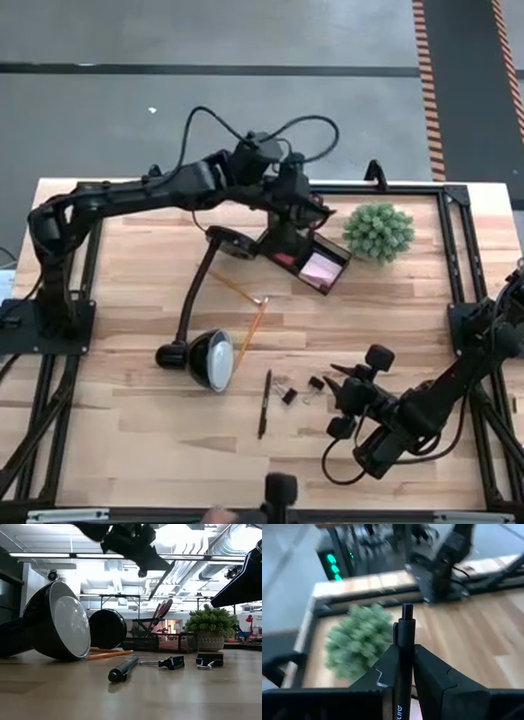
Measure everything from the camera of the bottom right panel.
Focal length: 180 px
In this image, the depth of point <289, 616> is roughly 1.792 meters.
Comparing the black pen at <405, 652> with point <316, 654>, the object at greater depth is point <316, 654>.
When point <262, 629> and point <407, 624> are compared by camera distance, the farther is point <262, 629>.
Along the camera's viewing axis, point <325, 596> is 0.547 meters out.
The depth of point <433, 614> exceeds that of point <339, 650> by 0.200 meters.
